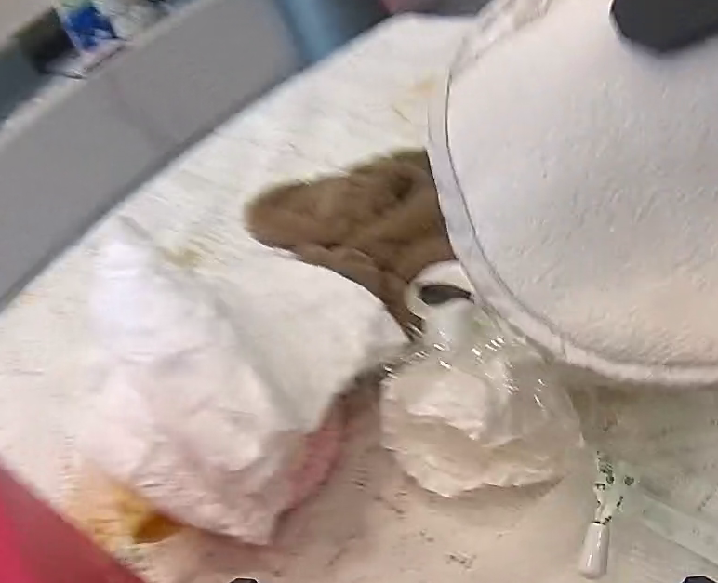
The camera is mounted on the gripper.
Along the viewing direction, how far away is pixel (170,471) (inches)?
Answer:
Along the camera's viewing axis, pixel (170,471) is 9.1 inches out.
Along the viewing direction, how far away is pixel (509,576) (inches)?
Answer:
Along the camera's viewing axis, pixel (509,576) is 8.4 inches out.
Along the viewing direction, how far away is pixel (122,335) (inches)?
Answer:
Along the camera's viewing axis, pixel (122,335) is 9.5 inches out.
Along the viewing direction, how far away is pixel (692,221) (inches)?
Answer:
Along the camera's viewing axis, pixel (692,221) is 5.7 inches out.
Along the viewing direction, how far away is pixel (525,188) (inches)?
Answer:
Along the camera's viewing axis, pixel (525,188) is 6.4 inches out.
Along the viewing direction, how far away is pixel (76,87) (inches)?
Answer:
Along the camera's viewing axis, pixel (76,87) is 59.7 inches out.
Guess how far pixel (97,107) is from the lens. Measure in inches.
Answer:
The distance between the lens and pixel (97,107) is 61.5 inches.
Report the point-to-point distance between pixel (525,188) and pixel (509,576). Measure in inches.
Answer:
Pixel (525,188) and pixel (509,576) sit about 5.2 inches from each other.
